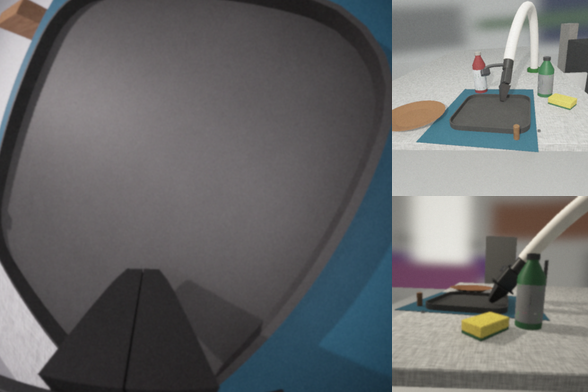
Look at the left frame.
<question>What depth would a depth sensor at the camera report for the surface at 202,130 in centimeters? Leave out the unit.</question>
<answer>11.2</answer>
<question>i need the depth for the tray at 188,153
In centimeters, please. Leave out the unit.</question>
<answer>11.5</answer>
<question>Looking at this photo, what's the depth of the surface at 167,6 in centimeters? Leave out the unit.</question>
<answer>11.9</answer>
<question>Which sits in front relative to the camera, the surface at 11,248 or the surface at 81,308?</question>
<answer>surface at 81,308</answer>
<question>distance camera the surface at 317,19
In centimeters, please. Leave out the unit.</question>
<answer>8.5</answer>
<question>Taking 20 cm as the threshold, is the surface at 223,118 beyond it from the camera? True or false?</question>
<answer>False.</answer>
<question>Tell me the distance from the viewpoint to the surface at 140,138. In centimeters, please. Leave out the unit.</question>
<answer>12.6</answer>
